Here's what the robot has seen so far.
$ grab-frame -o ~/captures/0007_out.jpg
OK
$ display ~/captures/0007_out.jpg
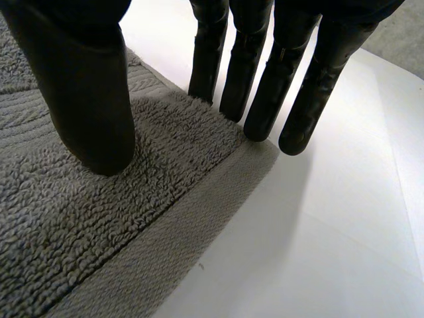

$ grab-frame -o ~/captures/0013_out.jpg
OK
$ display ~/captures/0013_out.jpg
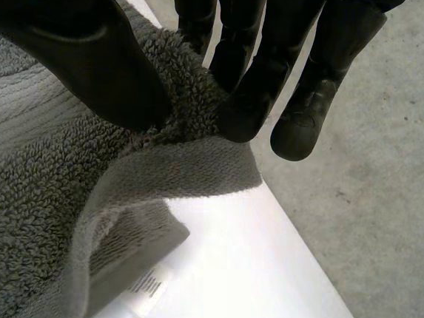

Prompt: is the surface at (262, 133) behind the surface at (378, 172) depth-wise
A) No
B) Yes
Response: B)

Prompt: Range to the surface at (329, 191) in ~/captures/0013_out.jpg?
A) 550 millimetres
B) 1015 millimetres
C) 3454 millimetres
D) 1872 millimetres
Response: A)

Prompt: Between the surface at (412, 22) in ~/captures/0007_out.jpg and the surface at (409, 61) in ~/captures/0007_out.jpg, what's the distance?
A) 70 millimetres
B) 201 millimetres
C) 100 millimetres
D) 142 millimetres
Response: A)

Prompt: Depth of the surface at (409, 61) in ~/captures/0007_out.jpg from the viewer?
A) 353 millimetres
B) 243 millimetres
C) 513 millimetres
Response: C)

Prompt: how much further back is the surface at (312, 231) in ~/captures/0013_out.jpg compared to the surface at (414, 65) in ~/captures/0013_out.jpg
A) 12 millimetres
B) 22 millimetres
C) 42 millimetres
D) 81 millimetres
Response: D)

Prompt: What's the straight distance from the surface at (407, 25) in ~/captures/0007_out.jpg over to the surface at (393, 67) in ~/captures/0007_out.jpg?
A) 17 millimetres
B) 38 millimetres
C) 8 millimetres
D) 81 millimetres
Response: D)

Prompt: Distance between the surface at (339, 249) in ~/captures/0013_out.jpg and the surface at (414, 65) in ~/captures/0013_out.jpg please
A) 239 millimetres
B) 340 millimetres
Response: B)

